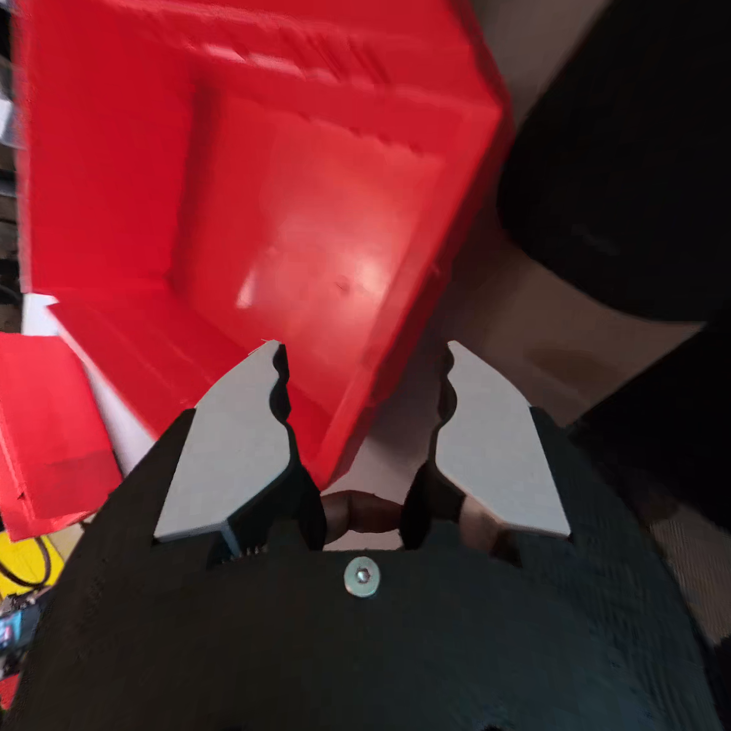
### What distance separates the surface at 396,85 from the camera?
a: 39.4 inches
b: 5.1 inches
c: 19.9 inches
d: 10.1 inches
b

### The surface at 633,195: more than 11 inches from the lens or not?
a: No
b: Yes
a

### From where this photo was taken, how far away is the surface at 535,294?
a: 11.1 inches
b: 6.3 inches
b

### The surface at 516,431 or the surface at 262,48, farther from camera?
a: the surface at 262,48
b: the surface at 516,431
a

